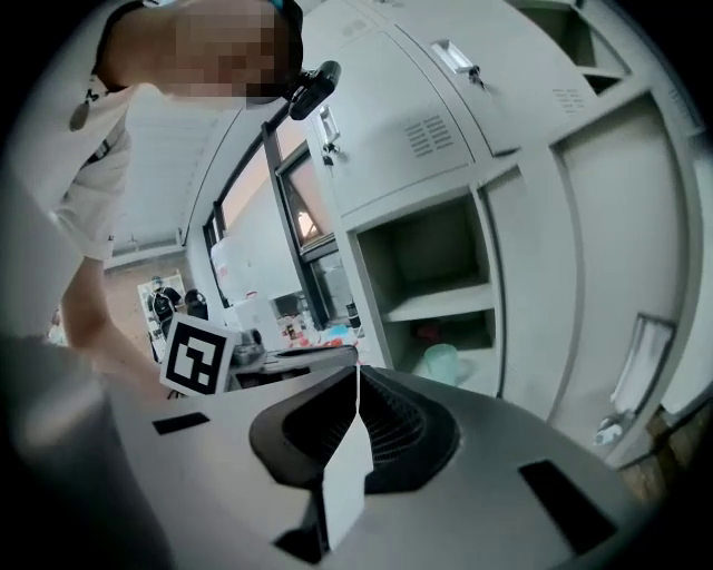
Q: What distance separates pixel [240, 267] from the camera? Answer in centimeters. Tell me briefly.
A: Pixel [240, 267] appears at a camera distance of 104.7 centimeters.
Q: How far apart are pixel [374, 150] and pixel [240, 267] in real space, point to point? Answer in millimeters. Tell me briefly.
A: Measured in 3D, the distance from pixel [374, 150] to pixel [240, 267] is 1176 millimeters.
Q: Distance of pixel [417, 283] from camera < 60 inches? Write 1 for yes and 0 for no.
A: 1
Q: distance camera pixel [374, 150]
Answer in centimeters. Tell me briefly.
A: Looking through the camera, pixel [374, 150] is about 26.3 centimeters away.
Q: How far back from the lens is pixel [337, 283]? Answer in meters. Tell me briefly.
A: Measured from the camera, pixel [337, 283] is 1.402 meters away.
